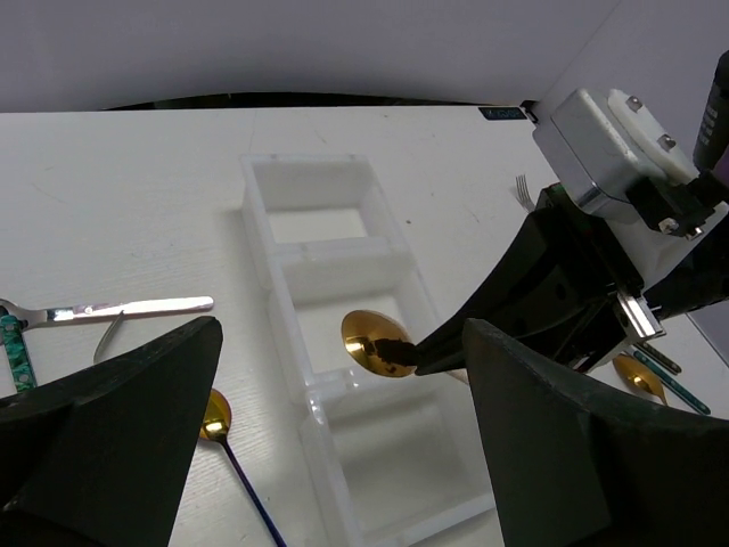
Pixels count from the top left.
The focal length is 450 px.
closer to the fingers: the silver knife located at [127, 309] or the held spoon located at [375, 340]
That's the held spoon.
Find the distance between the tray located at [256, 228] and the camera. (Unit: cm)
I'd estimate 40.9 centimetres.
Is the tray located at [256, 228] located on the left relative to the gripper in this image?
Yep.
